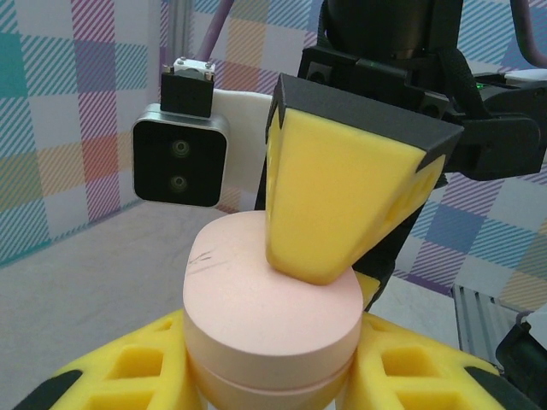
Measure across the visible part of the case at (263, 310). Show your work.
True span ~ 3.4 cm
Edges: (184, 310), (362, 310)
Span in pixels = 362 - 184 = 178 px
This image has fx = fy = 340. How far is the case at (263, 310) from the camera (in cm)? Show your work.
Distance from the camera = focal length * true span / span in pixels = 340 * 3.4 / 178 = 6.5 cm
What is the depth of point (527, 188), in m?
0.61
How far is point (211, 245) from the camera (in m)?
0.08
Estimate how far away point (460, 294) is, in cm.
68.5
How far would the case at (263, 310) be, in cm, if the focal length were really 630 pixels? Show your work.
Distance from the camera = focal length * true span / span in pixels = 630 * 3.4 / 178 = 12.0 cm
